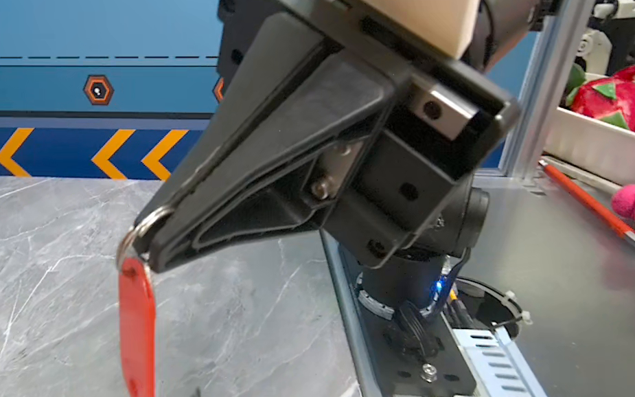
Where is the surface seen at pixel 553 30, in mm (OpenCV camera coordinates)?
(277, -193, 683)

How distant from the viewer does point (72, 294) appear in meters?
0.402

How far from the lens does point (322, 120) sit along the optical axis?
13.7 centimetres

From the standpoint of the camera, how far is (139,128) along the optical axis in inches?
26.46

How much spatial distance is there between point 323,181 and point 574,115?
0.712 meters

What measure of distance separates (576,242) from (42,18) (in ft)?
2.378

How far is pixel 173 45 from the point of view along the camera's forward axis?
0.637 metres

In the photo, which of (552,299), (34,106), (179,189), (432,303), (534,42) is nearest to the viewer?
(179,189)

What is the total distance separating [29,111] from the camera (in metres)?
0.633

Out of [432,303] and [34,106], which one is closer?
[432,303]

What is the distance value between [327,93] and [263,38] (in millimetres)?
27

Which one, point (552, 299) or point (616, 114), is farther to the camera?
point (616, 114)

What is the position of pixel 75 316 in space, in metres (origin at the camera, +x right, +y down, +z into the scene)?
(-0.220, 0.101, 0.379)

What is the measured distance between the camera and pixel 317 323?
42.5 cm

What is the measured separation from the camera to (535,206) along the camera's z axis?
2.251ft

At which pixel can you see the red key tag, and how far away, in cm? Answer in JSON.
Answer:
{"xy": [137, 334], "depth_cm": 12.6}

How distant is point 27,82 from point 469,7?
0.679 metres

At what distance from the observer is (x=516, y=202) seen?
0.686m
